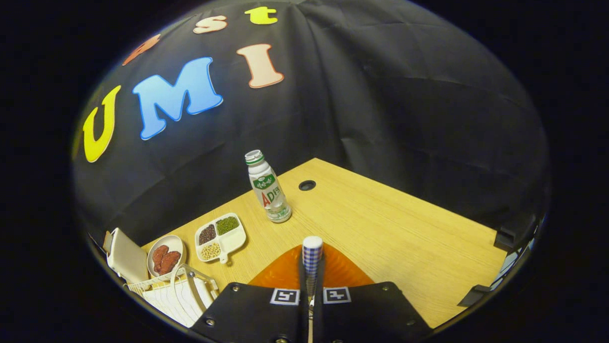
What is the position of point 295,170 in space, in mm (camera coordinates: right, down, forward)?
(-39, -6, 671)

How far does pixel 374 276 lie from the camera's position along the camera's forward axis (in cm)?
20.4

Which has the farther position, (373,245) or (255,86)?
(255,86)

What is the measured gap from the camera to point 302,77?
69.3cm

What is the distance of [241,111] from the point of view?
600 mm

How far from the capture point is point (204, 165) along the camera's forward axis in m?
0.561

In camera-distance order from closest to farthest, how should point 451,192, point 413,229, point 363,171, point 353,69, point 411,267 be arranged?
point 411,267, point 413,229, point 451,192, point 353,69, point 363,171

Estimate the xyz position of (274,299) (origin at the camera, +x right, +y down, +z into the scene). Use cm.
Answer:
(-1.6, 7.0, 5.5)

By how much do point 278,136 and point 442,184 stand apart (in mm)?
785

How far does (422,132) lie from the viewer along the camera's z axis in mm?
530

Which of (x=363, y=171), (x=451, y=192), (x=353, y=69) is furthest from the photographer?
(x=363, y=171)

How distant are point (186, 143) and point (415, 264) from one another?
2.557ft

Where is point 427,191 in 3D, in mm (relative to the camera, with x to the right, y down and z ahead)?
(577, 99, 604)

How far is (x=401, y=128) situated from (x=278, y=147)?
56.0 cm

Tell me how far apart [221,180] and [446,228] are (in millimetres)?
759

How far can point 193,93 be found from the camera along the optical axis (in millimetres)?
453

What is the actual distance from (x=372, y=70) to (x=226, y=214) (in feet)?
2.803

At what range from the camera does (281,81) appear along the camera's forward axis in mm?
652

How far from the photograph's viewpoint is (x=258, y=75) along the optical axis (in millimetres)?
588

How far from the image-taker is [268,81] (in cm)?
62.1

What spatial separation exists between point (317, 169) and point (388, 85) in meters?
0.527

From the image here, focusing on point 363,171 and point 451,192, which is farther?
point 363,171

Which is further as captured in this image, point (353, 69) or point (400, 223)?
point (353, 69)
